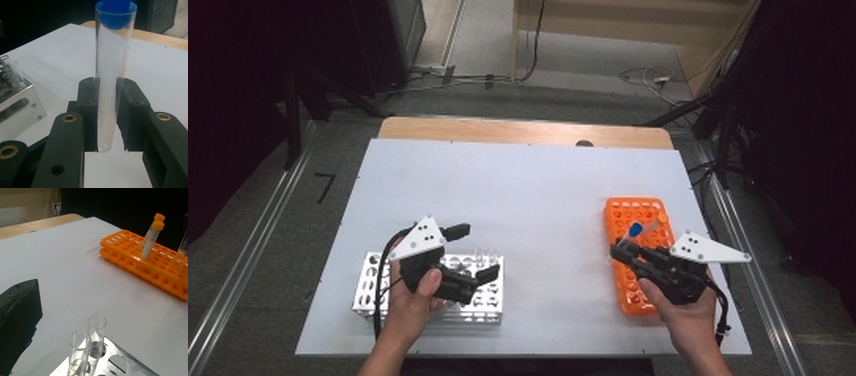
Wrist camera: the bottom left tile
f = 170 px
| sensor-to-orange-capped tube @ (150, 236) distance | 32.9 centimeters |
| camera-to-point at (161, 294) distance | 35.4 centimeters |
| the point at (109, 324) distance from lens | 27.5 centimeters |
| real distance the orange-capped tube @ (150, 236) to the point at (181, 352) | 21.3 centimeters |
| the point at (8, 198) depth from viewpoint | 152.4 centimeters |
